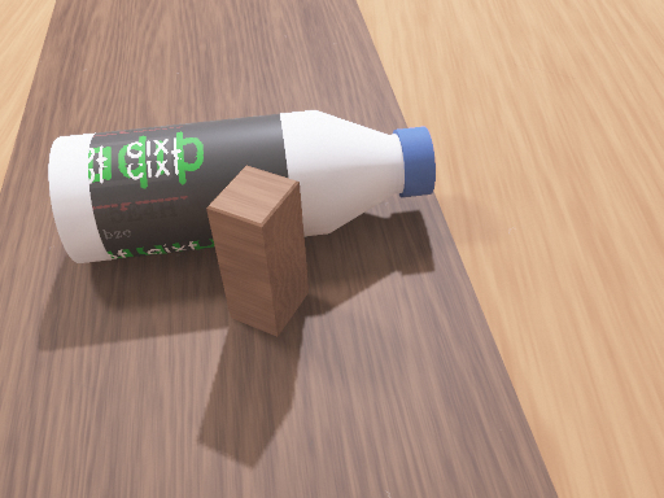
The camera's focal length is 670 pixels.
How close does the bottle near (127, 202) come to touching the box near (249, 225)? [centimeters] 0.5cm
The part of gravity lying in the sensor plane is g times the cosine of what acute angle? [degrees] 46 deg
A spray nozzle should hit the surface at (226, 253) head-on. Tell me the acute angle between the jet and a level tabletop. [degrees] 0 deg
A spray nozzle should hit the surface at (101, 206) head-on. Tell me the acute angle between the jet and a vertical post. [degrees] 59 deg
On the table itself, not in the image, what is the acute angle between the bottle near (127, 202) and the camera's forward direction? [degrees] 84 deg
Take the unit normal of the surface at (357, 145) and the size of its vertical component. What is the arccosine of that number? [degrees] 33 deg
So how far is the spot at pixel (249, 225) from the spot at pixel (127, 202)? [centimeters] 6.5cm
